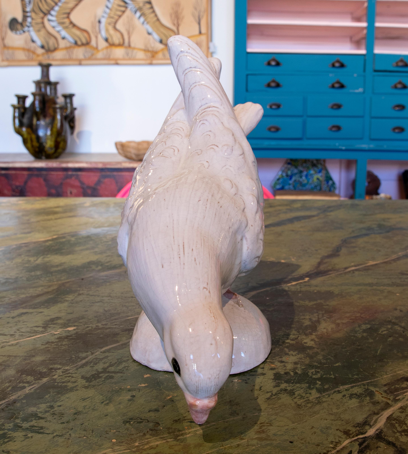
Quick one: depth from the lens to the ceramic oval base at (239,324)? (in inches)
22.4

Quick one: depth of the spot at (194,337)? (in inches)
20.1

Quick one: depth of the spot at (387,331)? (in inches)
23.1

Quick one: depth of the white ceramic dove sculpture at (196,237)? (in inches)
20.7

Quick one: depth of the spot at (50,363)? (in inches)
22.2

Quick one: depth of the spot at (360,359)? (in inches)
22.2

